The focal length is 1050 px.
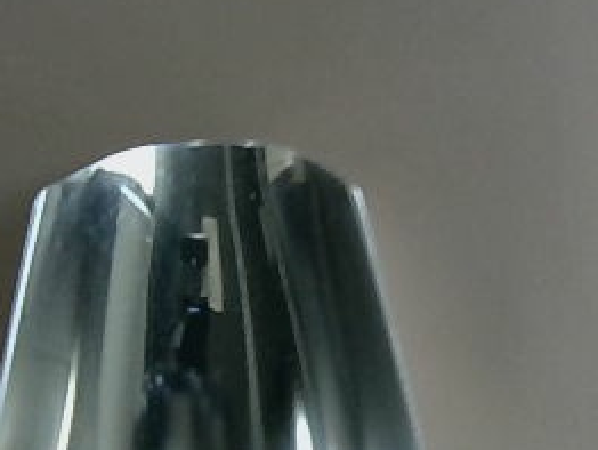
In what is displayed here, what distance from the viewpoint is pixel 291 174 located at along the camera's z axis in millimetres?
238

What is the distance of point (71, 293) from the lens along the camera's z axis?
0.791 ft

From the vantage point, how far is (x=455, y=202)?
0.246m

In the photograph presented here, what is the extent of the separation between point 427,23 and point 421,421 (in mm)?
93

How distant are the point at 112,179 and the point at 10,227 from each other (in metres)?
0.028

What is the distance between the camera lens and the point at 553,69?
24.5 centimetres

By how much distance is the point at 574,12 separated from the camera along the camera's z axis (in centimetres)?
24.5

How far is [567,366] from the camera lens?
0.808ft

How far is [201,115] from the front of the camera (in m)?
0.247

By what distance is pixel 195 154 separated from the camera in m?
0.238

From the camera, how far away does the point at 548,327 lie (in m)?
0.246

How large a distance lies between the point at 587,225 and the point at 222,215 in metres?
0.086

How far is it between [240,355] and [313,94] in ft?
0.203

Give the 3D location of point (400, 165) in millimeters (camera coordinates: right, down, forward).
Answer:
(24, -14, 246)

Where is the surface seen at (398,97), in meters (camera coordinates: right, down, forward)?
(0.023, -0.030, 0.246)

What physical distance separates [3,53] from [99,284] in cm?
5.6

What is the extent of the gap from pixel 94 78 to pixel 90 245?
0.125 feet

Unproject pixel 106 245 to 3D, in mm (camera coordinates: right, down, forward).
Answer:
(-43, 5, 240)
